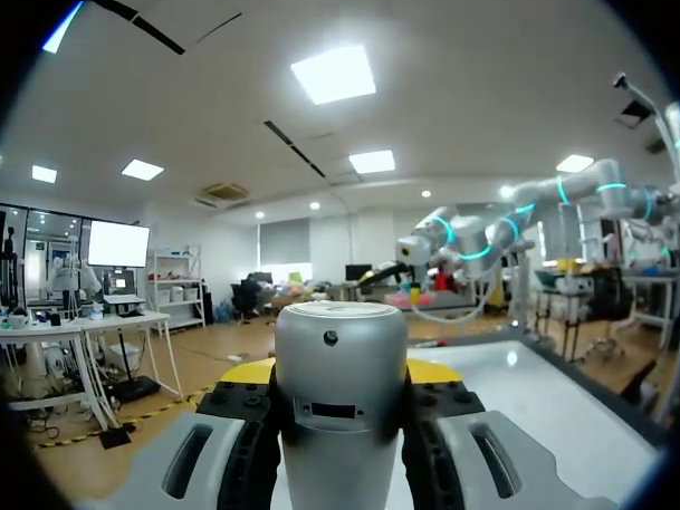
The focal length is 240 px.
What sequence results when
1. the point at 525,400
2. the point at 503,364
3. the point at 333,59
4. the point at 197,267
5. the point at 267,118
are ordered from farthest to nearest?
the point at 197,267
the point at 267,118
the point at 333,59
the point at 503,364
the point at 525,400

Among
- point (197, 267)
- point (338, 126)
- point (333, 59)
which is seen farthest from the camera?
point (197, 267)

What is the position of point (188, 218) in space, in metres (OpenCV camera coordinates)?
(-3.264, -0.804, 4.296)

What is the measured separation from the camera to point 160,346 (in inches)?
101.15

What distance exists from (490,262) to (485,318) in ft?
12.220

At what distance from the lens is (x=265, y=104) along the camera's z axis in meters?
1.884

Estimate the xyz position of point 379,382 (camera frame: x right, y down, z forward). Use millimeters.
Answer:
(13, 42, 70)

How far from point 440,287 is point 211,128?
4.249m

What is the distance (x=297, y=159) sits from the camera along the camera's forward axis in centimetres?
311.1

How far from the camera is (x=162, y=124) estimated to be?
172.4 centimetres

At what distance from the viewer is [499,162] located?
9.756ft

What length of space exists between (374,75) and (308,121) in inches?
36.21

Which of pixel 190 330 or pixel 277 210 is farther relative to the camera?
pixel 277 210

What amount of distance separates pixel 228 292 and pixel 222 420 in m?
5.815

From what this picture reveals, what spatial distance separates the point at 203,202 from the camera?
4.168m

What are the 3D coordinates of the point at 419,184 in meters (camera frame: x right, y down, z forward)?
(1.427, -1.279, 3.985)

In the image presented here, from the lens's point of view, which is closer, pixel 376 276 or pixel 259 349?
pixel 376 276

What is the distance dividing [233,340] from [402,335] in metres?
3.909

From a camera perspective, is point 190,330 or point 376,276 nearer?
point 376,276

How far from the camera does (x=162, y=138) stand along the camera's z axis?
1963 mm

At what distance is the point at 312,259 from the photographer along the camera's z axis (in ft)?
17.722

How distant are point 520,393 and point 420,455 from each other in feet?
1.537

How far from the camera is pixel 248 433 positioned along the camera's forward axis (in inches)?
2.03
